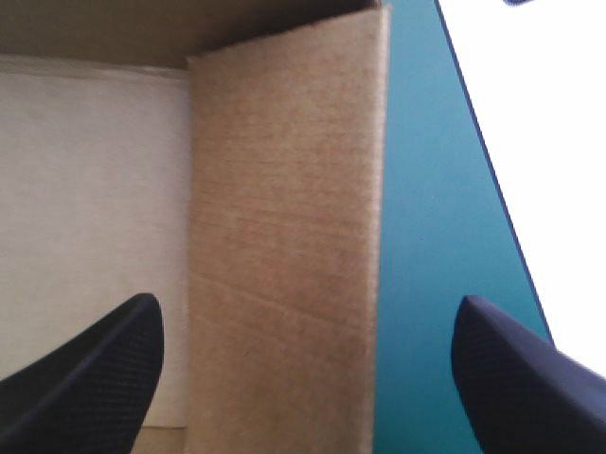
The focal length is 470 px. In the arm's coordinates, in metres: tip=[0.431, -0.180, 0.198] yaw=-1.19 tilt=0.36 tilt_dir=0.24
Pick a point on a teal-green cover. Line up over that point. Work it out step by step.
Teal-green cover: pixel (449, 246)
Where the gripper would land: (300, 301)
Gap right in the picture: about 0.080 m
Gap up in the picture: about 0.012 m
Picture right, in the arm's axes = (cos(yaw), sin(yaw)) = (cos(-1.19), sin(-1.19)) = (0.372, -0.928)
Picture up, in the arm's axes = (-sin(yaw), cos(yaw)) = (0.928, 0.372)
Move = gap right * picture right + gap up * picture up = 0.080 * (0.372, -0.928) + 0.012 * (0.928, 0.372) = (0.041, -0.070) m
New position = tip + move = (0.431, -0.180) + (0.041, -0.070) = (0.472, -0.250) m
Distance to move = sqrt(0.041^2 + (-0.070)^2) = 0.081 m
Lined up before the move (within 0.02 m)? 0.081 >= 0.02, so no
